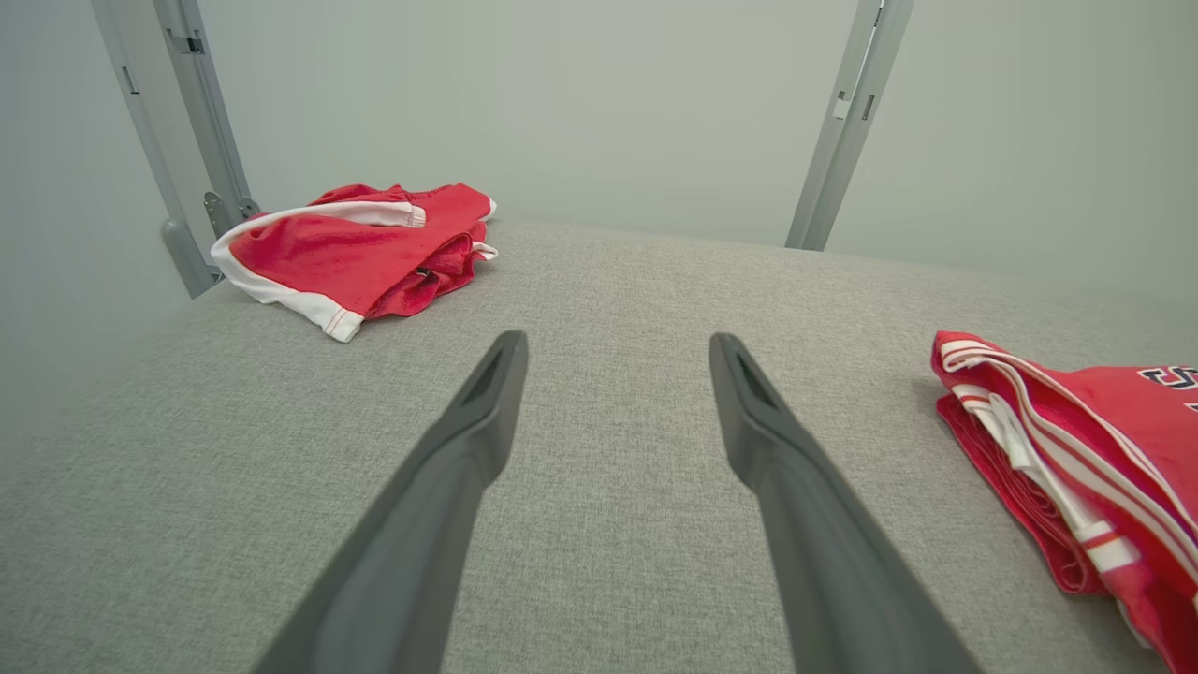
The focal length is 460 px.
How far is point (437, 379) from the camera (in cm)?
26.6
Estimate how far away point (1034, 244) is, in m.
0.756
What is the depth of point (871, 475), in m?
0.231
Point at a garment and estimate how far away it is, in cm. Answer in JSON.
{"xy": [351, 258], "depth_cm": 33.5}
